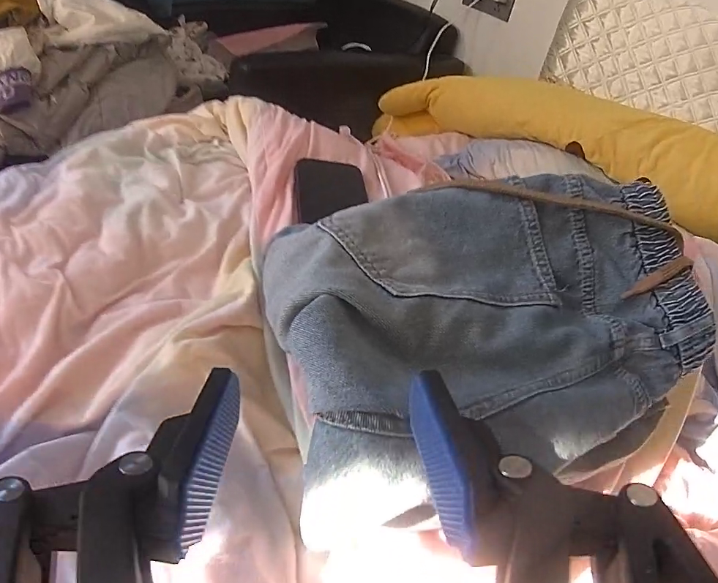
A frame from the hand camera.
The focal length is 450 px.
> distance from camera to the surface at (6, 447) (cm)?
21.8 centimetres
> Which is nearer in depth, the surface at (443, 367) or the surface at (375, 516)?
the surface at (375, 516)
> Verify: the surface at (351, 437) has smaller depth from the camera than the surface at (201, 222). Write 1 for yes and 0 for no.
1
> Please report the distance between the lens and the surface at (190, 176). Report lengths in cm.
45.6 centimetres
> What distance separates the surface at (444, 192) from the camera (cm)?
33.0 centimetres
